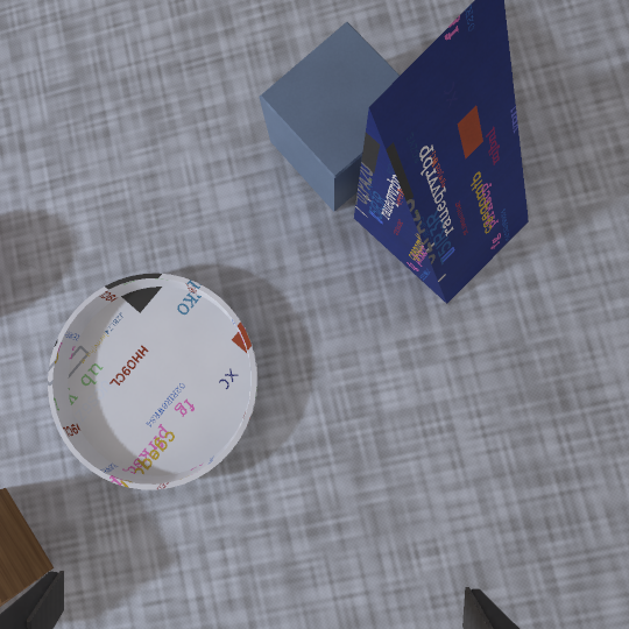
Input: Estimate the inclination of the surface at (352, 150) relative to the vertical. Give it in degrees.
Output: 89
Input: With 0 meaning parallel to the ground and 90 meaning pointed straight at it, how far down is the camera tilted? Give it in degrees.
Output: 83
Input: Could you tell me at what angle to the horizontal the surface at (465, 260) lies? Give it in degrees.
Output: 63
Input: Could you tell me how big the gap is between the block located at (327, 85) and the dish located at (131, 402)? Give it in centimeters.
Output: 5.8
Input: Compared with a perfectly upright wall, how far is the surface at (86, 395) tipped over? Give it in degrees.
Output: 90
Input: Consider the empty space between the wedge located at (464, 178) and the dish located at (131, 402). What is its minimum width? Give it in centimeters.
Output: 6.3
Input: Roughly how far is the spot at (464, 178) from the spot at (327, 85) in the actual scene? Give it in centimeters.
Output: 5.9
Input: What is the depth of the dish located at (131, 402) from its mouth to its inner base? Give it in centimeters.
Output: 1.1
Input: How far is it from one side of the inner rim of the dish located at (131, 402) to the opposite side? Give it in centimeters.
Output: 8.1
